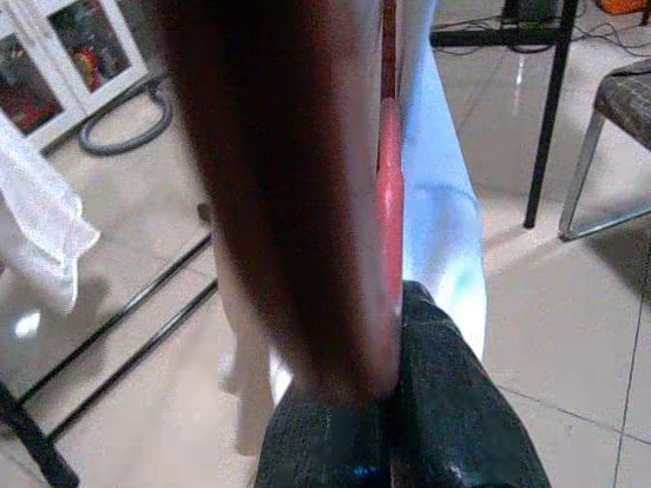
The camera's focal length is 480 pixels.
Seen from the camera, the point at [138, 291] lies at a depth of 116 cm.
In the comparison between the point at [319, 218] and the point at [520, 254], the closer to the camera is the point at [319, 218].
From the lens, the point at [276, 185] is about 6 cm away.
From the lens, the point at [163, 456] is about 88 cm away.
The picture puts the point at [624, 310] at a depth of 92 cm.
